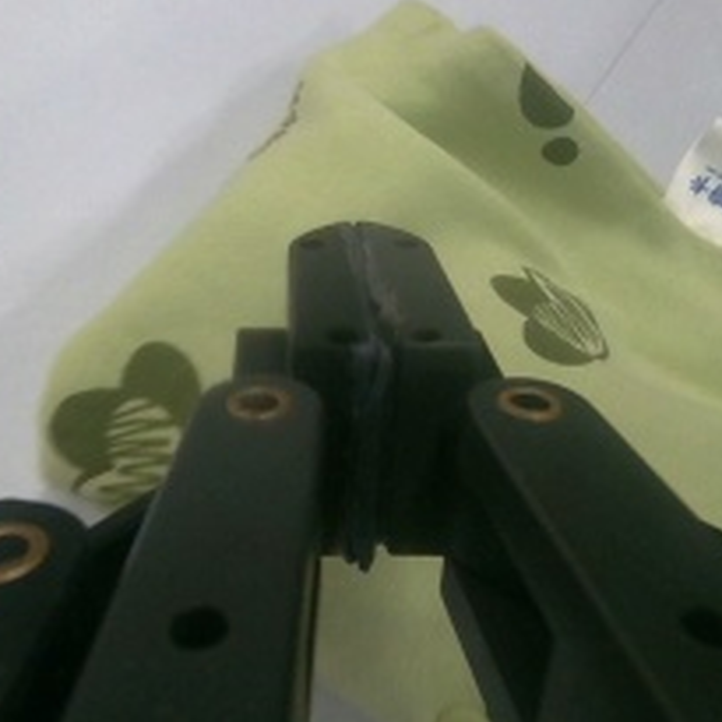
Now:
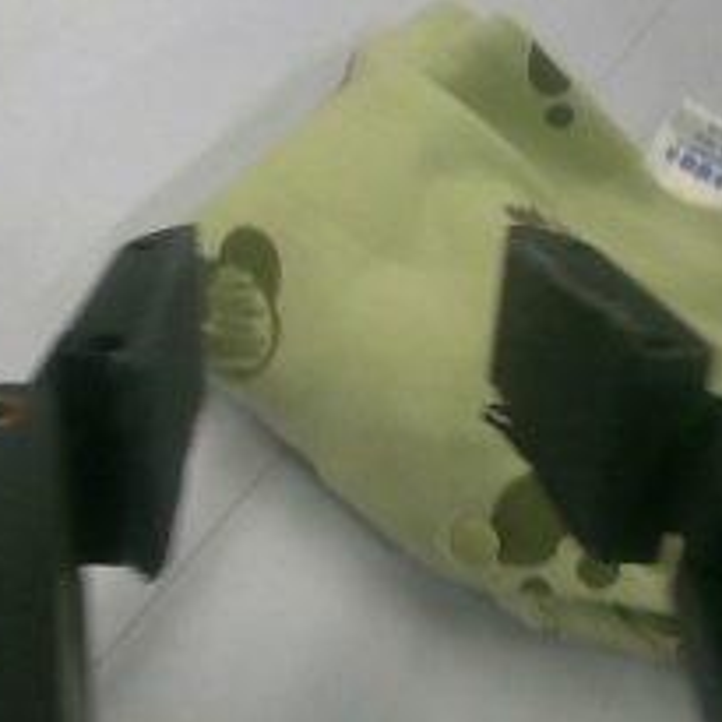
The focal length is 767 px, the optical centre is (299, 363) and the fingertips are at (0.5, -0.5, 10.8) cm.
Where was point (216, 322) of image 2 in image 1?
[121, 470]
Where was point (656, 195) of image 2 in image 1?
[680, 240]
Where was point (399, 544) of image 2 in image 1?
out of view
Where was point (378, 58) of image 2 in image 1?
[331, 90]
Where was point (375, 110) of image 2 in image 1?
[324, 167]
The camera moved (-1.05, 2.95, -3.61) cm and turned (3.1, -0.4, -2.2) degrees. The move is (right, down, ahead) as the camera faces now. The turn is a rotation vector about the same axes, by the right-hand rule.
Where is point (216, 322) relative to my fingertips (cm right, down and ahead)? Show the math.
In image 1: (121, 470)
Lens distortion: small
Without the rotation = (121, 470) rotated by (-3.1, 0.4, 2.2) degrees = (120, 506)
Disparity in y = 506 − 322 = 184 px
Pixels from centre = 506 − 363 = 143 px
Depth = (focal length × move down − pixels from centre × move ahead) ÷ disparity = (767 × 2.95 − 143 × (-3.61)) ÷ 184 = (2262.65 − (-516.23)) ÷ 184 = 2778.88 ÷ 184 = 15.1 cm
Right of the camera = (x − centre x) × depth ÷ focal length = (216 − 299) × 15.1 ÷ 767 = -1.6 cm
Down from the camera = (y − centre y) × depth ÷ focal length = (322 − 363) × 15.1 ÷ 767 = -0.8 cm
From the fingertips = (right, down, depth) − fingertips = (-1.6, -0.8, 15.1) − (0.5, -0.5, 10.8) = (-2.1, -0.3, 4.3) cm
Between the fingers? no
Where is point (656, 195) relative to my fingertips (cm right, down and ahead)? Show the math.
In image 1: (680, 240)
Lens distortion: small
Without the rotation = (680, 240) rotated by (-3.1, 0.4, 2.2) degrees = (688, 297)
Disparity in y = 297 − 195 = 102 px
Pixels from centre = 297 − 363 = -66 px
Depth = (focal length × move down − pixels from centre × move ahead) ÷ disparity = (767 × 2.95 − (-66) × (-3.61)) ÷ 102 = (2262.65 − 238.26) ÷ 102 = 2024.39 ÷ 102 = 19.8 cm
Right of the camera = (x − centre x) × depth ÷ focal length = (656 − 299) × 19.8 ÷ 767 = 9.2 cm
Down from the camera = (y − centre y) × depth ÷ focal length = (195 − 363) × 19.8 ÷ 767 = -4.3 cm
From the fingertips = (right, down, depth) − fingertips = (9.2, -4.3, 19.8) − (0.5, -0.5, 10.8) = (8.7, -3.8, 9.0) cm
Between the fingers? no
